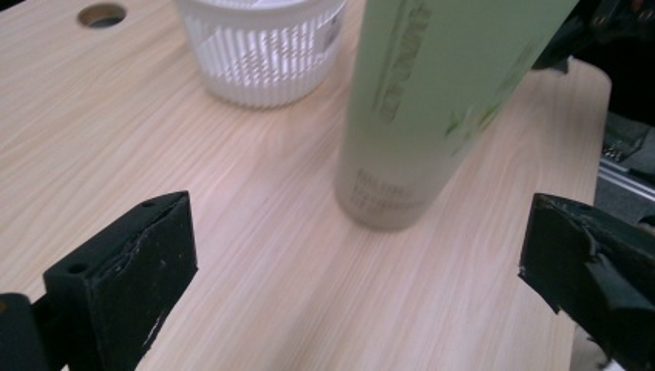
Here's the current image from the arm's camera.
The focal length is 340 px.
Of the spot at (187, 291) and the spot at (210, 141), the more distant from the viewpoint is the spot at (210, 141).
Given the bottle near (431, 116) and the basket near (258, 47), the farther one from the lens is the basket.
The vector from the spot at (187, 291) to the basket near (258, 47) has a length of 178 millimetres.
